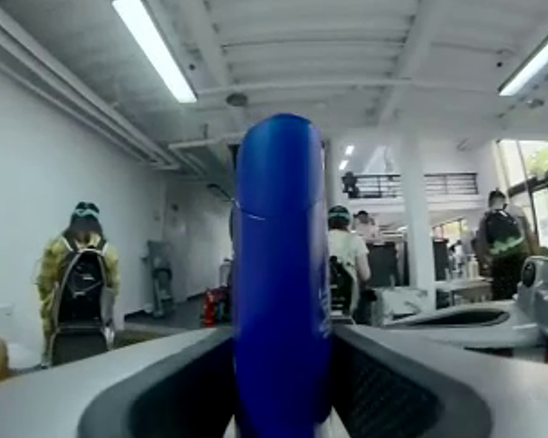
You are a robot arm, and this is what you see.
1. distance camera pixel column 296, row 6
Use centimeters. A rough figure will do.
158
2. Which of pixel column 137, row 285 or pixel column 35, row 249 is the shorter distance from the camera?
pixel column 35, row 249
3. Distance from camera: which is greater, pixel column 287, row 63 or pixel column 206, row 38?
pixel column 287, row 63
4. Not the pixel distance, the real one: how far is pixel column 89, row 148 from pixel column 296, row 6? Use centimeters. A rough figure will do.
253
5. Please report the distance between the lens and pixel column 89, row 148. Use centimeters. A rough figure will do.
259
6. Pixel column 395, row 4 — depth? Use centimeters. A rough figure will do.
150
